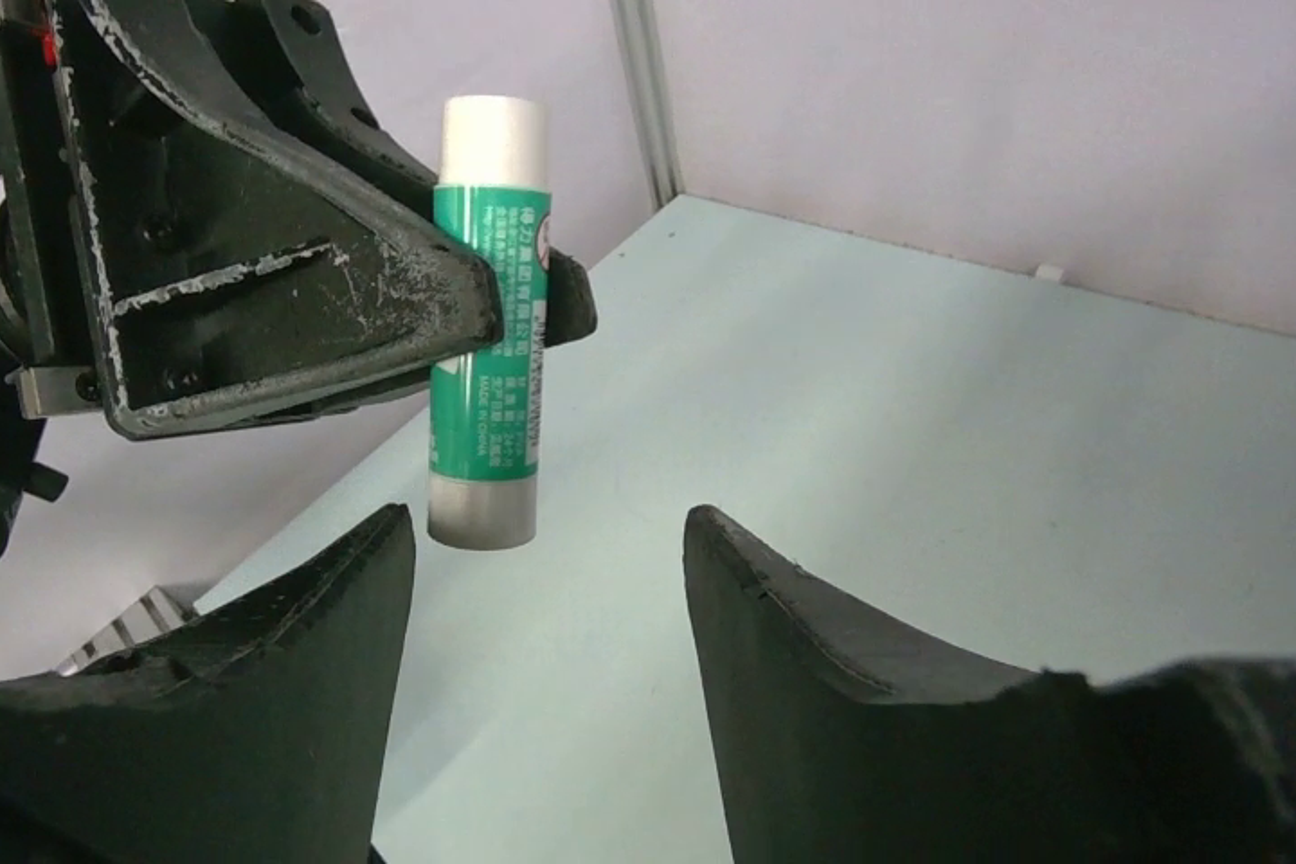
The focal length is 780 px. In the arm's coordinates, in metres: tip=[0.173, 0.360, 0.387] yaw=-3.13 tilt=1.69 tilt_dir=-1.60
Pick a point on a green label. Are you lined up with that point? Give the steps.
Green label: at (486, 386)
Spot straight below the gripper: (545, 524)
Error right in the image ≈ 0.003 m
Error up in the image ≈ -0.002 m
Image right, in the arm's axes = (cos(yaw), sin(yaw)) = (cos(-3.13), sin(-3.13)) = (-1.000, -0.012)
Image up, in the arm's axes = (-sin(yaw), cos(yaw)) = (0.012, -1.000)
Move = error right × image right + error up × image up = 0.003 × (-1.000, -0.012) + (-0.002) × (0.012, -1.000) = (-0.003, 0.002) m
Target = tip + move = (0.173, 0.360) + (-0.003, 0.002) = (0.170, 0.362) m
Length of the move = √((-0.003)² + 0.002²) = 0.004 m
Lined up (within 0.02 m)? 0.004 < 0.02, so yes
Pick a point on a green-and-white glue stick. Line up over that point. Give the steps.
Green-and-white glue stick: at (492, 189)
Spot straight below the gripper: (545, 524)
Error right in the image ≈ 0.012 m (measured parallel to the ground, though from here the point appears left of the landing spot)
Error up in the image ≈ 0.015 m
Image right, in the arm's axes = (cos(yaw), sin(yaw)) = (cos(-3.13), sin(-3.13)) = (-1.000, -0.012)
Image up, in the arm's axes = (-sin(yaw), cos(yaw)) = (0.012, -1.000)
Move = error right × image right + error up × image up = 0.012 × (-1.000, -0.012) + 0.015 × (0.012, -1.000) = (-0.012, -0.015) m
Target = tip + move = (0.173, 0.360) + (-0.012, -0.015) = (0.161, 0.345) m
Length of the move = √((-0.012)² + (-0.015)²) = 0.019 m
Lined up to begin with (within 0.02 m)? 0.019 < 0.02, so yes
